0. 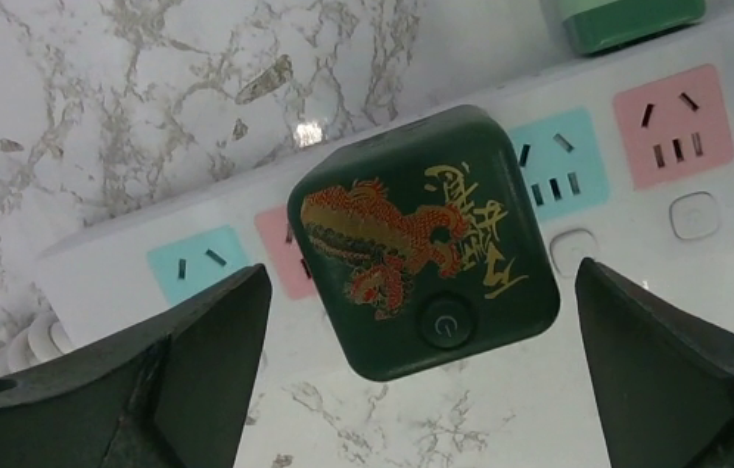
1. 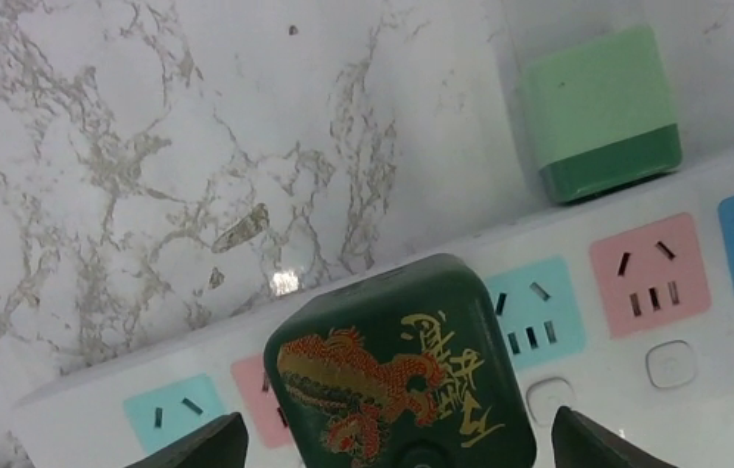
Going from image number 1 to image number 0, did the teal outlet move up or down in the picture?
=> Up
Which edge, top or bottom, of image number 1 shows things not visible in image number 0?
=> Top
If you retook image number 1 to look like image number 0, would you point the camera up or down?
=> Down
